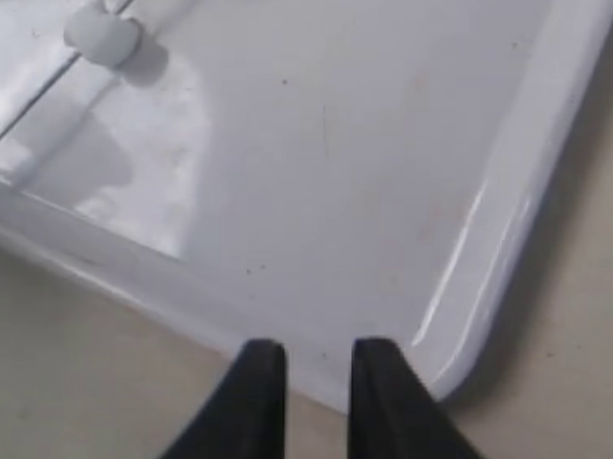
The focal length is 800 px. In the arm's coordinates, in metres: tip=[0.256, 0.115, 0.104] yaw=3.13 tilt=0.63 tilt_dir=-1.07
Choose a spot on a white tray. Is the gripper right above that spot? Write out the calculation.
White tray: pixel (313, 172)
Where the gripper would land: (445, 370)
Error right in the image ≈ -0.043 m
Error up in the image ≈ 0.059 m
Image right, in the arm's axes = (cos(yaw), sin(yaw)) = (cos(3.13), sin(3.13)) = (-1.000, 0.012)
Image up, in the arm's axes = (-sin(yaw), cos(yaw)) = (-0.012, -1.000)
Move = error right × image right + error up × image up = -0.043 × (-1.000, 0.012) + 0.059 × (-0.012, -1.000) = (0.042, -0.060) m
Goal = tip + move = (0.256, 0.115) + (0.042, -0.060) = (0.298, 0.055) m
Distance to move = √(0.042² + (-0.060)²) = 0.073 m
Lined up (within 0.02 m)? 0.073 ≥ 0.02, so no
